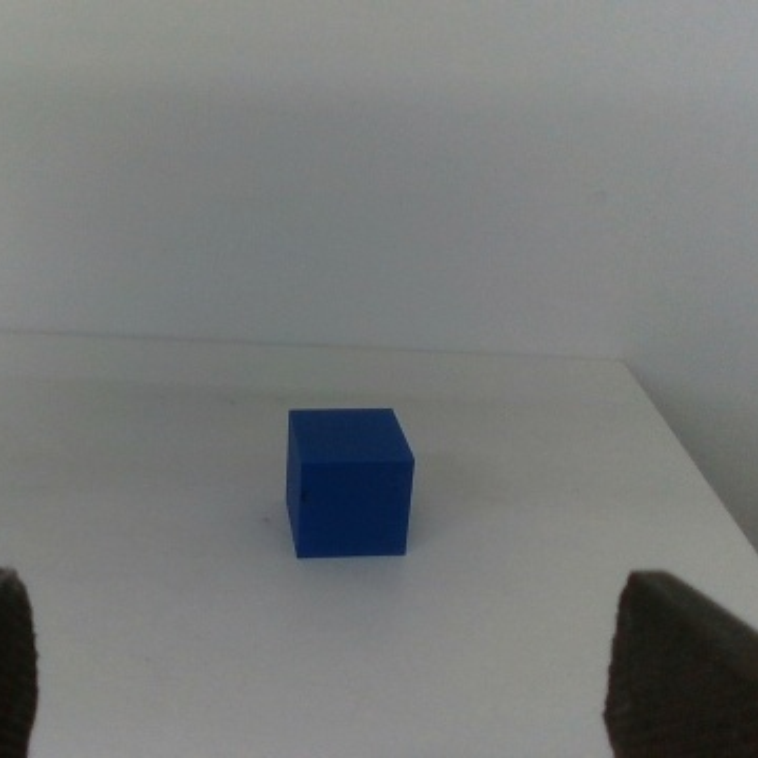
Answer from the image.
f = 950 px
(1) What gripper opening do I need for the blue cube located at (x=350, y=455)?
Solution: 5.5 cm.
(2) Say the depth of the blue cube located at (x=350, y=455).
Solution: 41.4 cm.
